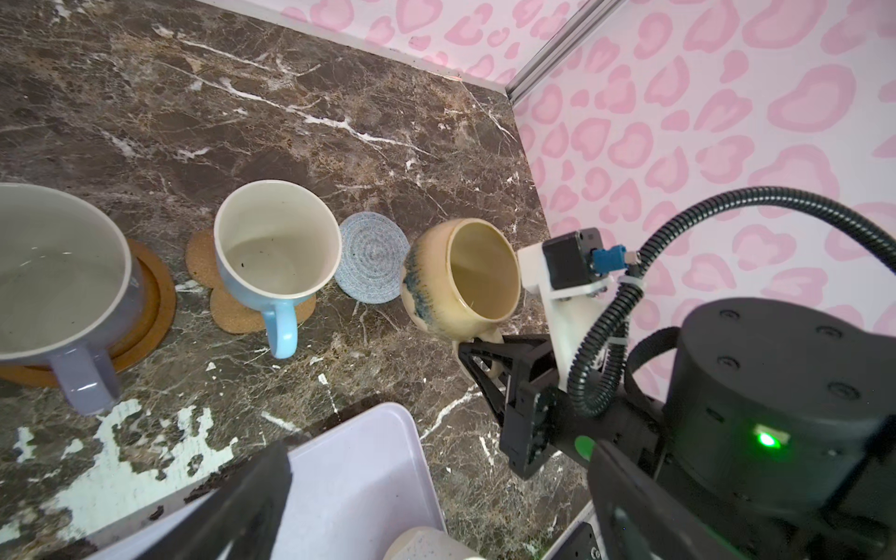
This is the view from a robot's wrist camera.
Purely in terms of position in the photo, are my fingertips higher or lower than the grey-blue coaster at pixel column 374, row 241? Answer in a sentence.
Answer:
The fingertips are lower in the photo.
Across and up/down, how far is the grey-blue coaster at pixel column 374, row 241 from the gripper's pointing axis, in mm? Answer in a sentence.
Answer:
The in-plane displacement from the gripper axis to the grey-blue coaster at pixel column 374, row 241 amounts to 71 millimetres left and 46 millimetres down.
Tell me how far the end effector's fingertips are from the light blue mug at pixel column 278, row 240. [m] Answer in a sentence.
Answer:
Measured at the fingertips, my distance to the light blue mug at pixel column 278, row 240 is 0.27 metres.
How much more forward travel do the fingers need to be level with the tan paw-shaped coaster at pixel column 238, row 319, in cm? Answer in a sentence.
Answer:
Measured along the approach axis, the fingertips are short of the tan paw-shaped coaster at pixel column 238, row 319 by 18 centimetres.
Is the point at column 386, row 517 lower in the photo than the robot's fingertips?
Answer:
Yes.
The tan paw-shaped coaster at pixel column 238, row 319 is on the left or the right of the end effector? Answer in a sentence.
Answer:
Relative to the end effector, the tan paw-shaped coaster at pixel column 238, row 319 falls on the left.
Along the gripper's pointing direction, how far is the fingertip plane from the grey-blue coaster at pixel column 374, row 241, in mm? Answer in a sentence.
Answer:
The along-axis distance from the fingertips to the grey-blue coaster at pixel column 374, row 241 works out to 301 millimetres.
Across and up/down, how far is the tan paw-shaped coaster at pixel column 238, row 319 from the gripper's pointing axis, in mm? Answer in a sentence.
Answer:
The sideways and vertical offset from the gripper's axis to the tan paw-shaped coaster at pixel column 238, row 319 is 177 millimetres left and 70 millimetres down.
